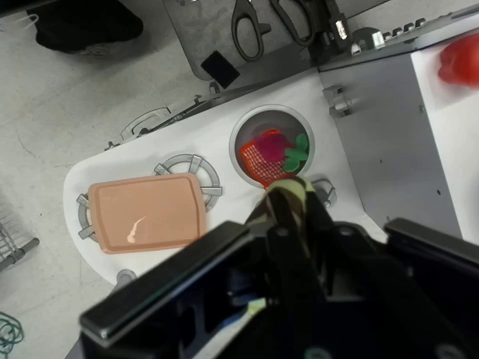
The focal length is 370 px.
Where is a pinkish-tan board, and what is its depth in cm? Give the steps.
Location: (146, 211)
Edges: (89, 221), (205, 206)
Span in the image = √((205 − 89)² + (221 − 206)²) = 117 px
Physical span ≈ 23.5 cm
Depth = focal length × physical span / span in the image = 370 × 23.5 / 117 = 74.3 cm
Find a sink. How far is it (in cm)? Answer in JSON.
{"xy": [277, 118], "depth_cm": 69.7}
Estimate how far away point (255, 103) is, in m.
0.69
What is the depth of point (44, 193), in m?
1.26
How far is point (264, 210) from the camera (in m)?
0.16
